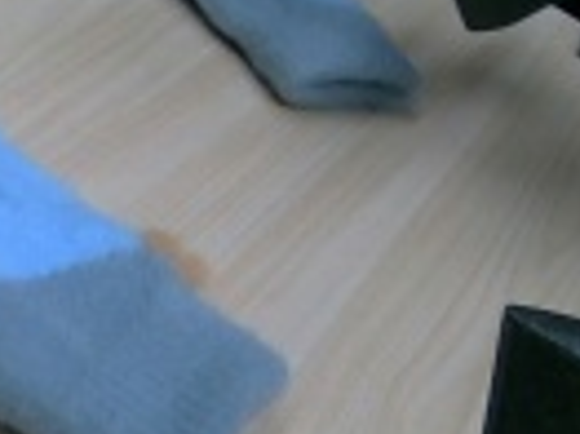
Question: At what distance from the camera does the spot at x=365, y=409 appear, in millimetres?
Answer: 226

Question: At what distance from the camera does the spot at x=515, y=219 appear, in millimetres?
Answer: 324

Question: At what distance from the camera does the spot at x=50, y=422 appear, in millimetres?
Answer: 164

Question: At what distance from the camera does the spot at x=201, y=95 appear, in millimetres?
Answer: 296

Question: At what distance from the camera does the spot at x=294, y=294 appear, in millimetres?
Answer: 245

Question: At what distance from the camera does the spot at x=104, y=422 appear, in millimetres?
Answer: 166

